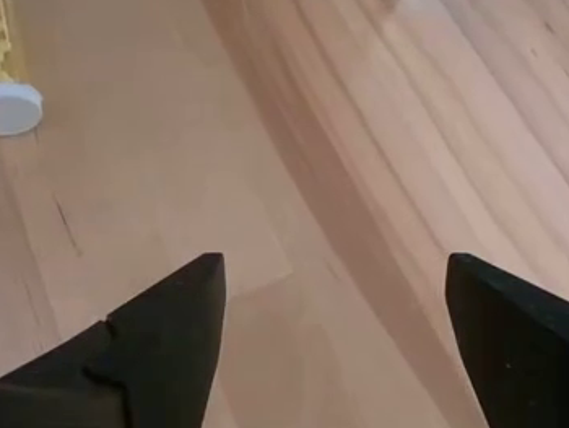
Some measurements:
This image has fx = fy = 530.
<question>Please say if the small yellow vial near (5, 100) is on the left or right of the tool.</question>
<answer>Left</answer>
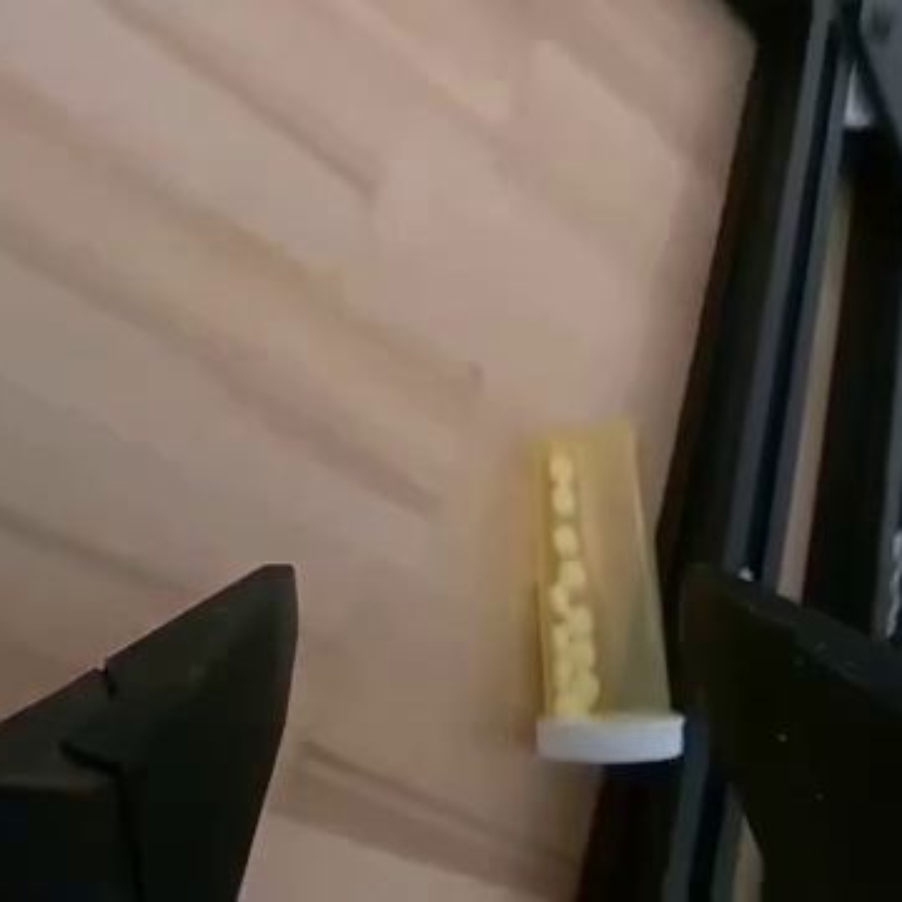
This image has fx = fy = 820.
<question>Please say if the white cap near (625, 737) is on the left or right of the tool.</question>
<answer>Right</answer>
